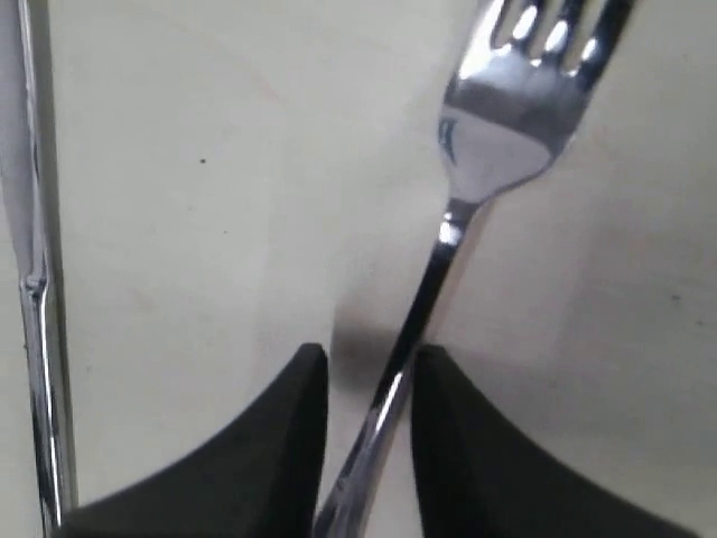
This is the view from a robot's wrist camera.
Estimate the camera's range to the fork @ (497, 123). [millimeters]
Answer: 104 millimetres
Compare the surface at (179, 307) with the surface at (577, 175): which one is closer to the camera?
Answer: the surface at (577, 175)
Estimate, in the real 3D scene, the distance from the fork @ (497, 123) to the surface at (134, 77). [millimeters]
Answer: 85 millimetres
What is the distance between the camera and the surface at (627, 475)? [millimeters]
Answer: 112 millimetres
